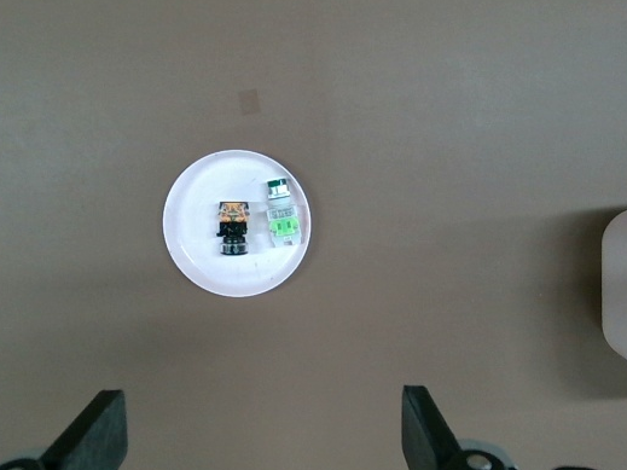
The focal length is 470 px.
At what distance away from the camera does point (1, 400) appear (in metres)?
0.62

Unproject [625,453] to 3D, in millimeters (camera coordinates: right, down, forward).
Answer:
(422, 296, 656)

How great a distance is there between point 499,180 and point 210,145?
0.37m

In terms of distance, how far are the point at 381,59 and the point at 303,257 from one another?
265mm

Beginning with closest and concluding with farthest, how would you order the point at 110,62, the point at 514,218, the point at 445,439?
the point at 445,439 < the point at 110,62 < the point at 514,218

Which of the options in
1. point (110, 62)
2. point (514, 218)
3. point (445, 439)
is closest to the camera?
point (445, 439)

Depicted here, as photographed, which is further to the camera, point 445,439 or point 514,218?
point 514,218

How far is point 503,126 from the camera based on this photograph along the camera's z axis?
0.59 metres

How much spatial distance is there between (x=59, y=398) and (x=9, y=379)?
2.82 inches

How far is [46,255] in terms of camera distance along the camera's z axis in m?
0.59

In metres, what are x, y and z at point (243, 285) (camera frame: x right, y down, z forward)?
(-0.091, 0.065, 0.603)

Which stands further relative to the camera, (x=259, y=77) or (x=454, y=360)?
(x=454, y=360)

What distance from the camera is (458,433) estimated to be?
2.112 feet

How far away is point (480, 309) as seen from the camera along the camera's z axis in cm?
62.2

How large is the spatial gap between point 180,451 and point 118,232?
30.8cm

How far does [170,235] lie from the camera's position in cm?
58.6

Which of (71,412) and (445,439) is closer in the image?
(445,439)

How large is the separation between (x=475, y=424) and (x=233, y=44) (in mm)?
588

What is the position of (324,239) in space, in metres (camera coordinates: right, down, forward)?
(0.013, 0.006, 0.602)

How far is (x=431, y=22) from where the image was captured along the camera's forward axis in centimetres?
56.9

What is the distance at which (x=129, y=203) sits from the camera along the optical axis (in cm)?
58.6

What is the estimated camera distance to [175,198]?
1.904 feet

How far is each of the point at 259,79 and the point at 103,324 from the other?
376mm
